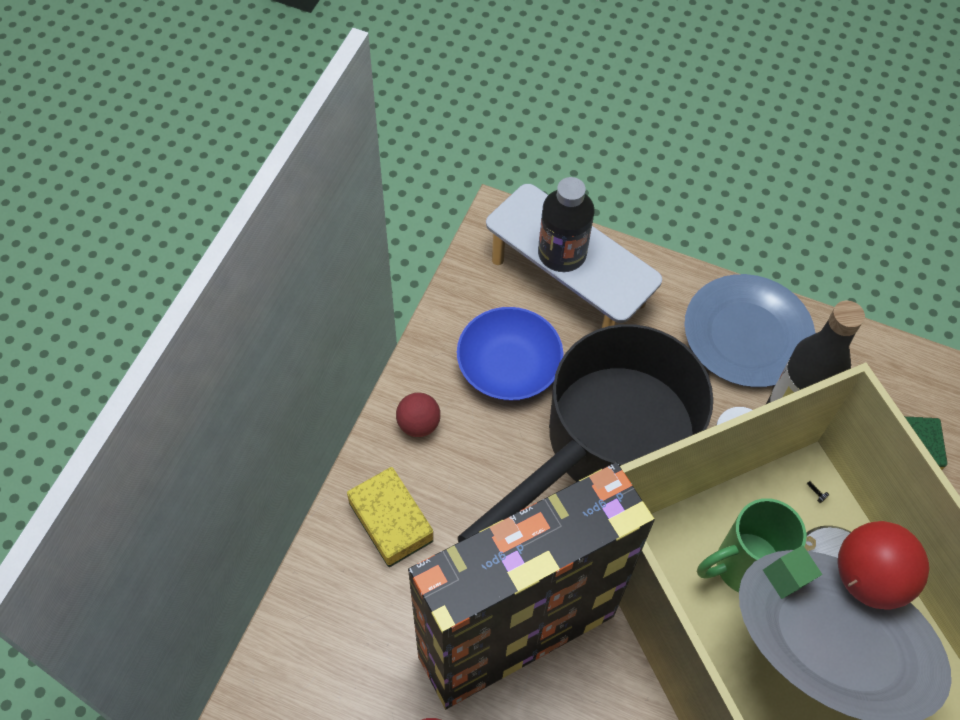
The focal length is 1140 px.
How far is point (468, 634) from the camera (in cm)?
93.8
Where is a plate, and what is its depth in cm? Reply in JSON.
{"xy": [846, 645], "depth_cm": 104.4}
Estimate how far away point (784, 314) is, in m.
1.360
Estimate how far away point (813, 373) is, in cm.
116.1
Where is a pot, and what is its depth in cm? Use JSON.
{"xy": [614, 408], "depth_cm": 130.0}
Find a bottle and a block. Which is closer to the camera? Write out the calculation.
Bottle: pixel (566, 226), depth ≈ 123.6 cm
Block: pixel (792, 572), depth ≈ 105.1 cm
Compare the depths: 105.1 < 123.6
Answer: block
